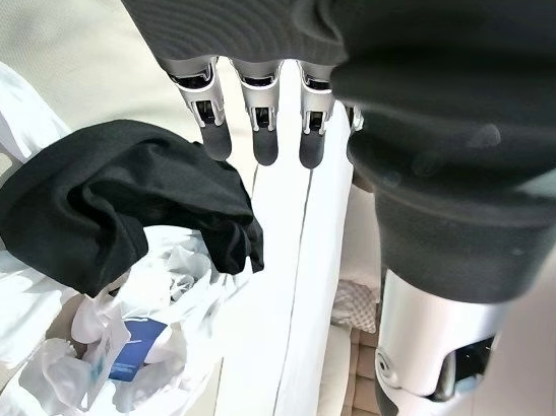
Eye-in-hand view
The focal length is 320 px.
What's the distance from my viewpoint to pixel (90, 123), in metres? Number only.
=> 0.359
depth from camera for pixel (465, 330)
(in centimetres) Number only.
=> 6.7
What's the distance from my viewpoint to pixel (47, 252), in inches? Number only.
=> 11.3
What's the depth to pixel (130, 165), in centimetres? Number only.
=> 35.2
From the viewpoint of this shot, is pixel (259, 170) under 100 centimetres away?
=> yes
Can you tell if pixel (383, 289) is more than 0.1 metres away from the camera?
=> no
